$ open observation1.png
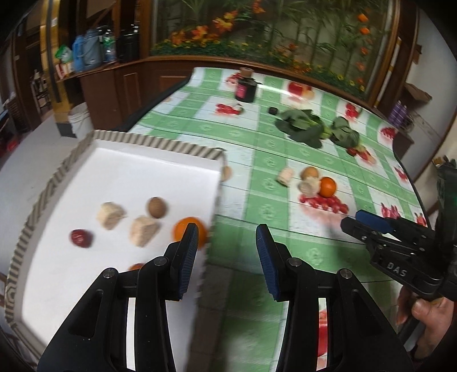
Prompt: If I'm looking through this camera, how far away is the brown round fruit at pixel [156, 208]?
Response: 6.9in.

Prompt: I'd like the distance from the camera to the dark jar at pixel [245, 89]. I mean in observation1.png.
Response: 15.6in.

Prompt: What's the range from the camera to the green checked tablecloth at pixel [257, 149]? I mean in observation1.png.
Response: 11.7in.

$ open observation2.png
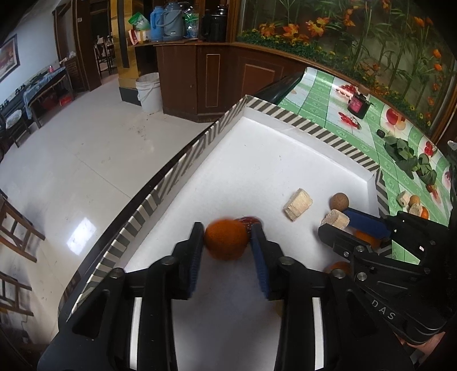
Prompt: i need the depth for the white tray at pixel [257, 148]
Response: 8.1in.

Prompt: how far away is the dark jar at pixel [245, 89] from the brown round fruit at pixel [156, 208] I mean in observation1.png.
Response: 14.6in.

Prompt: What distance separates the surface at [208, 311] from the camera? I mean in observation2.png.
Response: 4.2in.

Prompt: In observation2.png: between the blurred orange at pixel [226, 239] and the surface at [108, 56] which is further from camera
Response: The surface at [108, 56].

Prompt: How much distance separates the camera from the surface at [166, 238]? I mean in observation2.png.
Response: 5.3in.

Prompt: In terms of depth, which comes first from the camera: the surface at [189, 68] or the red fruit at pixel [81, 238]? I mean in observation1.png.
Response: The red fruit at pixel [81, 238].

